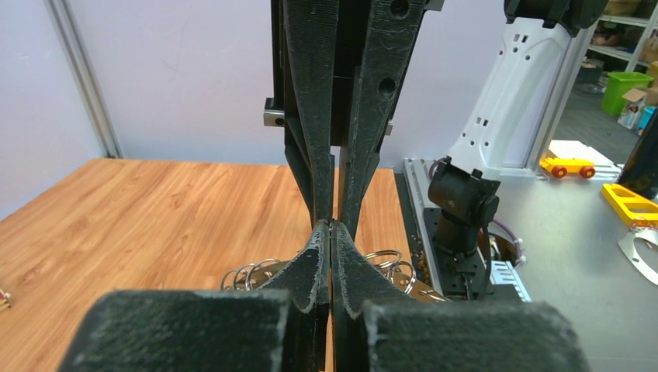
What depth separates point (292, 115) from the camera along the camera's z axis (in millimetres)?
185

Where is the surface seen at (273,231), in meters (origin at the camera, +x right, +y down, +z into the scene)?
(-0.105, 0.072, 0.574)

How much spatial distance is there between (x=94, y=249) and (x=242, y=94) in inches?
16.54

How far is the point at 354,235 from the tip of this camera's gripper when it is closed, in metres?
0.014

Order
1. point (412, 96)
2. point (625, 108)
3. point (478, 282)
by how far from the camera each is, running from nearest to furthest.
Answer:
1. point (478, 282)
2. point (412, 96)
3. point (625, 108)

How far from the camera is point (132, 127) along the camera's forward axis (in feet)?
2.658

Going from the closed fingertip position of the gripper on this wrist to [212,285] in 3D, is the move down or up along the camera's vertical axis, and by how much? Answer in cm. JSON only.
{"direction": "down", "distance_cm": 11.8}

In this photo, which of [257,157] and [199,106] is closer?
[199,106]

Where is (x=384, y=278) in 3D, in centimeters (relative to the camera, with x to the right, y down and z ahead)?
(1.3, 2.3, 8.8)

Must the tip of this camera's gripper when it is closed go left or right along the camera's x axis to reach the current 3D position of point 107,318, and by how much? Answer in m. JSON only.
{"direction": "left", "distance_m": 0.020}

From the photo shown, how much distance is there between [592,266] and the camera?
51.4 cm

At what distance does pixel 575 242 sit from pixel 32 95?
1020mm

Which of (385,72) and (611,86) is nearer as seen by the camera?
(385,72)

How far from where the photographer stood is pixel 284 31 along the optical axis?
15.2cm

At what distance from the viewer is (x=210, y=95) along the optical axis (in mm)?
757

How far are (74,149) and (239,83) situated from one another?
39.4cm

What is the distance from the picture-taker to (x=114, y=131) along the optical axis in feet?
2.684

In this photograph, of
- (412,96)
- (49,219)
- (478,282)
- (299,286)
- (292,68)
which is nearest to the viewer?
(299,286)

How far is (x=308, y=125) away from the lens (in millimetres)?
149

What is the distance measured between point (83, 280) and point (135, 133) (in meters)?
0.457

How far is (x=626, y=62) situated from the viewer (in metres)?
3.758

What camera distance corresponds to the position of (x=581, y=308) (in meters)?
0.447

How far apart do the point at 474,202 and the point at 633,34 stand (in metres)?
4.954

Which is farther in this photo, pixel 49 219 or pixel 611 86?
pixel 611 86

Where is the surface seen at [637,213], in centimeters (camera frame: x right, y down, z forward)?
(55.7, 4.5, 61.1)

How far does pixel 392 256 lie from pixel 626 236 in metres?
0.417

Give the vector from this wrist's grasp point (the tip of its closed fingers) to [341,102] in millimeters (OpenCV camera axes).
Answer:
(4, -59, 10)
